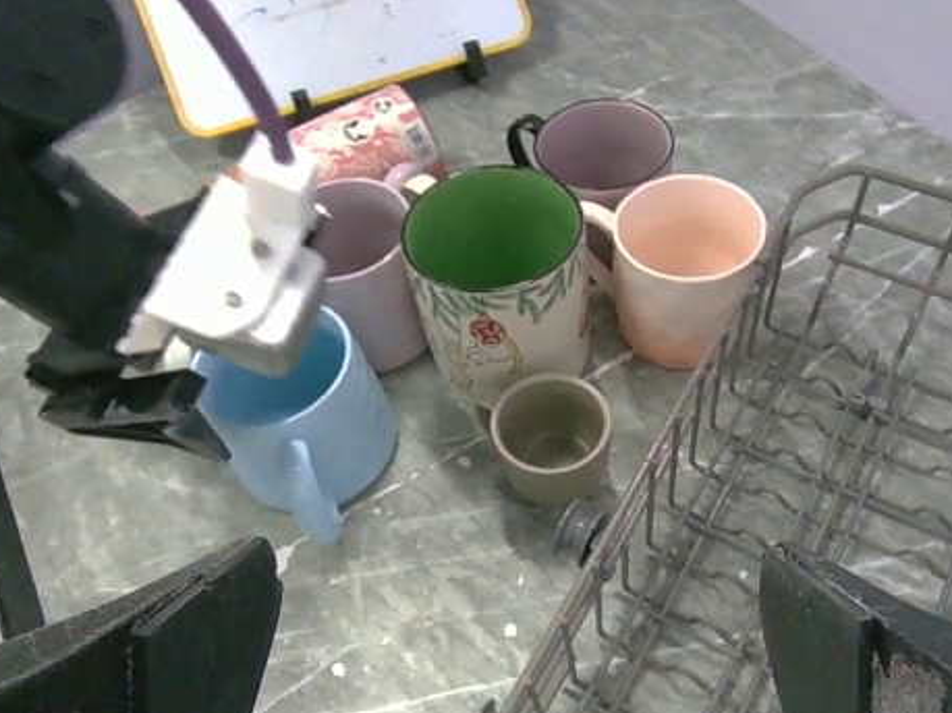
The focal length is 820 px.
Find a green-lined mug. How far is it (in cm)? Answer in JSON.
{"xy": [494, 235], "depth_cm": 50.9}
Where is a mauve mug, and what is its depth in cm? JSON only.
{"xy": [604, 146], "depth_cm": 55.8}
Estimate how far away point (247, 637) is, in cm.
13.4
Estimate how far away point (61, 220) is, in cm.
28.3
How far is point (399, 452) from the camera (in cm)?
50.9
